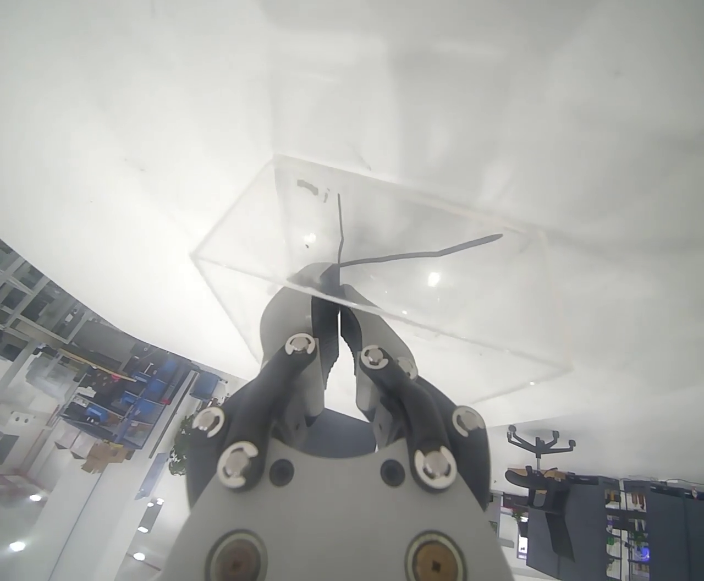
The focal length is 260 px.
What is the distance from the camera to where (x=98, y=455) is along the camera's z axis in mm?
3690

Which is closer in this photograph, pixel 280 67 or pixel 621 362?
pixel 280 67

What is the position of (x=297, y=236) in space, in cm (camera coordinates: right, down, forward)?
(-2.0, -2.4, 11.5)

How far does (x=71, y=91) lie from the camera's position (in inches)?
3.37

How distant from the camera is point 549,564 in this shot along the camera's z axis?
7.998 ft

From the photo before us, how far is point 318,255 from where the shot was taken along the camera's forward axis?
12.2 centimetres

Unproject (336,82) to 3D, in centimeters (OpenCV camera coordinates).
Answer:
(-0.1, -5.2, 6.3)

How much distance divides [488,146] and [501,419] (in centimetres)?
24.9

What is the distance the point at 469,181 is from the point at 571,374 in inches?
5.38

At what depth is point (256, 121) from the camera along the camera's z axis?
3.06 inches

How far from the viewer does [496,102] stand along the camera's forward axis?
5.7 cm

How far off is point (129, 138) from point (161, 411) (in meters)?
5.79

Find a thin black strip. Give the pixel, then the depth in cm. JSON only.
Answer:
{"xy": [341, 226], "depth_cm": 10.3}

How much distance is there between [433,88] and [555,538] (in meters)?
3.56

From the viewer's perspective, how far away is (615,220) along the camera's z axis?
0.07m

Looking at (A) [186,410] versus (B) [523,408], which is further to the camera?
(A) [186,410]

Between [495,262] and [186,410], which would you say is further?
[186,410]

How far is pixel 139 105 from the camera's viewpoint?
0.276 feet
